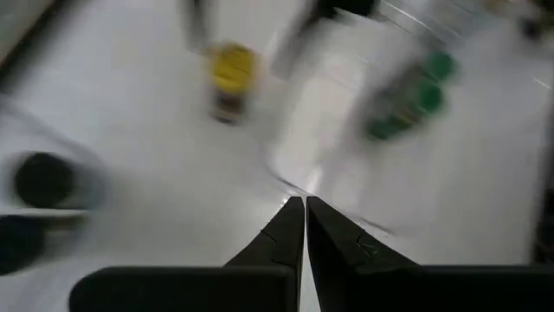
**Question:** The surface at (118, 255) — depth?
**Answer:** 0.311 meters

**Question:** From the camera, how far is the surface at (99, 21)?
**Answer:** 0.354 meters

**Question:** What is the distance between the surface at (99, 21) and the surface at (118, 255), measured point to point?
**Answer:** 0.291 meters

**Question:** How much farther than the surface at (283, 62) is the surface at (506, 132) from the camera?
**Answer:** 0.060 meters

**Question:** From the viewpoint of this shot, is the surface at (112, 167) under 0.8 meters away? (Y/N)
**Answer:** Y

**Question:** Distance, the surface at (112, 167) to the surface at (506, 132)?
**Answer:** 0.585 meters

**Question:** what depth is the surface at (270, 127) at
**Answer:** 0.373 meters

